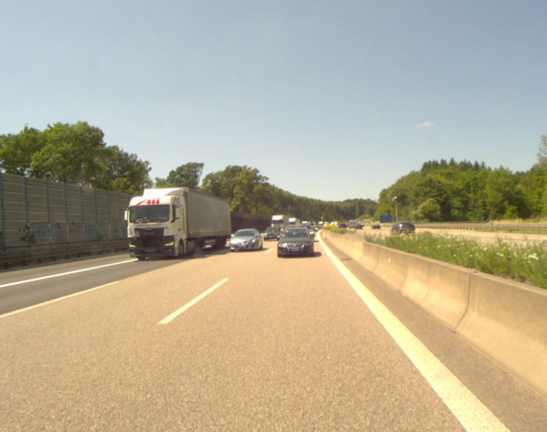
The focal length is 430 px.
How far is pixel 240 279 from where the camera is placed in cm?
1346

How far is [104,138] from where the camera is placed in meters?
73.0

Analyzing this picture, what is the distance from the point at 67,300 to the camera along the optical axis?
10.9 meters

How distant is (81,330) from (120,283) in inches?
268

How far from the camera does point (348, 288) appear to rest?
10.6 m

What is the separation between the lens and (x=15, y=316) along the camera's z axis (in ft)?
30.4

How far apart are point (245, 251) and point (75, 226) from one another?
11685 millimetres

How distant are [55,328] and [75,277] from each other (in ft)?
30.6

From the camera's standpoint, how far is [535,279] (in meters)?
4.99

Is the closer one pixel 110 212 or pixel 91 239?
pixel 91 239

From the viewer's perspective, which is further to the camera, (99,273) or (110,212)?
(110,212)

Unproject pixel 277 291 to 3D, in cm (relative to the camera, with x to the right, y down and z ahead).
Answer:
(14, 193, 1086)

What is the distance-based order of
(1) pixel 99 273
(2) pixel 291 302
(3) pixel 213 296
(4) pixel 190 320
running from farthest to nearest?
(1) pixel 99 273
(3) pixel 213 296
(2) pixel 291 302
(4) pixel 190 320

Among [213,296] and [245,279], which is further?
[245,279]

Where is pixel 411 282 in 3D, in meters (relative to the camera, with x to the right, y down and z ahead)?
(2.78, 1.34, 8.36)

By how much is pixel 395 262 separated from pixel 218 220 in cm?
2428

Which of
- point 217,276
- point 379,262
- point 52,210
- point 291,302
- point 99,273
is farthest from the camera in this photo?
point 52,210

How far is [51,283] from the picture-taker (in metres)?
15.0

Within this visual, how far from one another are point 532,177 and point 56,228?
72.8 meters

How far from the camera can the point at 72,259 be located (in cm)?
2667

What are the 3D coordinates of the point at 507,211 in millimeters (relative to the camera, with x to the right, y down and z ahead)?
(34104, -567, 60164)

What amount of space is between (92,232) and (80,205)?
2301 millimetres

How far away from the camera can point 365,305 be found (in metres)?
8.39
